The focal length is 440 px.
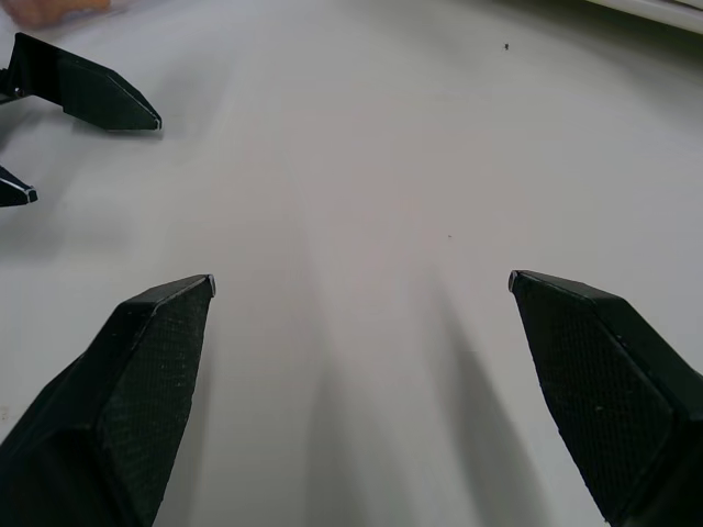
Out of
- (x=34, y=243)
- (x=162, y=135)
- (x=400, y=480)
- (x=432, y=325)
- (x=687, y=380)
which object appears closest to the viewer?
(x=687, y=380)

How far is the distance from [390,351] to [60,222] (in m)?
0.144

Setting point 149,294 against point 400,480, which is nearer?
point 149,294

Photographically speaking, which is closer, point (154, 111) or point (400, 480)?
point (400, 480)

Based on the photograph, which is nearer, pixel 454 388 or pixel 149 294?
pixel 149 294

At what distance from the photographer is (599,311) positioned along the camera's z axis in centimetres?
7.1

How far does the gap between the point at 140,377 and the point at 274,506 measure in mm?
55

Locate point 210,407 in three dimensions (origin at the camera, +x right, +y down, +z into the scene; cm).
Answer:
(-3.6, 3.9, 11.4)

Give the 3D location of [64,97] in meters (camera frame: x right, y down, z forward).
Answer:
(-0.132, -0.077, 0.201)

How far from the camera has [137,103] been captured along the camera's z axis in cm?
19.6

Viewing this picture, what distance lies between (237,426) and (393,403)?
0.136ft

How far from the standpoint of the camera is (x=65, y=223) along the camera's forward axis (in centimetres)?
17.5

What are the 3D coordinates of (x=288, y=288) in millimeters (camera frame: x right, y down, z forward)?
(-19, 9, 144)

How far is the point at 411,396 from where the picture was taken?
0.117 meters

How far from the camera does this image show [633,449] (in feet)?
0.204

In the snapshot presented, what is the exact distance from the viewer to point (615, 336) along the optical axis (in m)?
0.066

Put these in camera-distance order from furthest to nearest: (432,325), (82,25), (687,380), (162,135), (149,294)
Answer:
(82,25) > (162,135) > (432,325) > (149,294) > (687,380)

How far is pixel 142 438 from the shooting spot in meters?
0.065

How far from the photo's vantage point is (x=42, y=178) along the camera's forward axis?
0.642 feet

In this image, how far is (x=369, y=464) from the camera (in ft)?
0.351

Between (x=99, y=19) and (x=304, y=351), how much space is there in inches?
12.42

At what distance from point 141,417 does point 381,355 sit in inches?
2.89

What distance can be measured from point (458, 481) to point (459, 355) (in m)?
0.034
